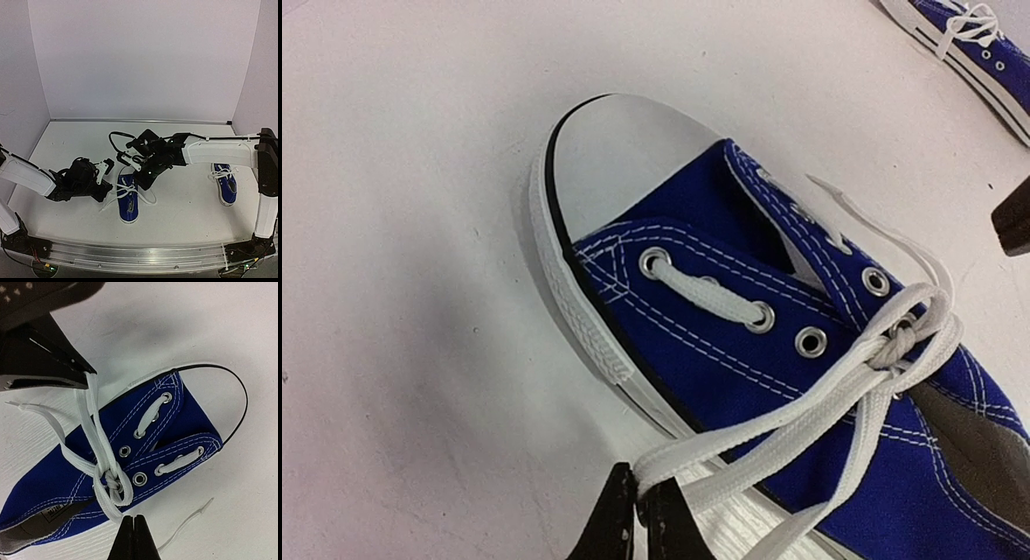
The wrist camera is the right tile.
Quick one: depth of the white toe cap near x=621, y=158? [millimetres] Tell me briefly.
Roughly 127mm from the viewpoint.
From where this photo was taken, how far away is the spot at x=973, y=254? [millimetres] Tell me briefly.
186mm.
The spot at x=872, y=192 — depth? [millimetres] Tell me briefly.
Around 191mm.
camera-to-spot at x=485, y=72 minus camera-to-spot at x=635, y=175? [millimetres] Tell me briefly.
by 69mm
Is it more than 220mm from the camera to the spot at x=502, y=397?
no
How far is the spot at x=973, y=254 away from the white toe cap near x=621, y=158? [millimetres] Tell me briefly.
The distance is about 218mm.
